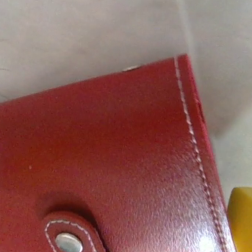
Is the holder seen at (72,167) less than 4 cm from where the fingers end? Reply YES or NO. YES.
